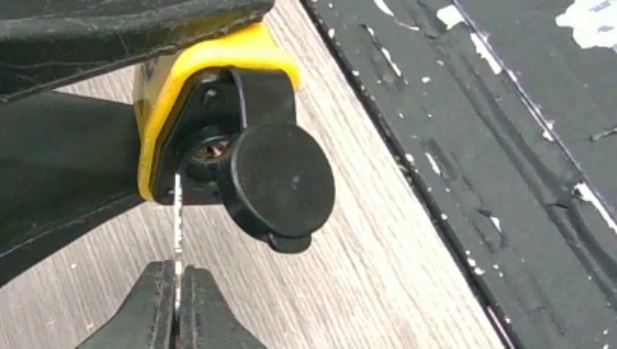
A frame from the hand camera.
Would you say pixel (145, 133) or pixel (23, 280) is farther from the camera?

Comparing pixel (23, 280) and pixel (145, 133), the more distant object is pixel (23, 280).

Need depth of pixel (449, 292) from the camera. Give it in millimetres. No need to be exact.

From the viewpoint of this photo, pixel (449, 292) is 304 mm away.

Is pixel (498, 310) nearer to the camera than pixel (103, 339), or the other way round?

Between pixel (103, 339) and pixel (498, 310), the one that comes first in depth is pixel (103, 339).

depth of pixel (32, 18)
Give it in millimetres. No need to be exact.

Along the camera's viewing axis, pixel (32, 18) is 105 mm out.

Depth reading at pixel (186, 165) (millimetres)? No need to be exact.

The depth of pixel (186, 165) is 146 mm.

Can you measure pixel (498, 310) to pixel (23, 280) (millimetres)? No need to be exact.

Taking depth into account, pixel (498, 310) and pixel (23, 280) are 239 mm apart.

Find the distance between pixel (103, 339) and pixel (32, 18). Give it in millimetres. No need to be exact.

The straight-line distance between pixel (103, 339) and pixel (32, 18) is 55 mm.

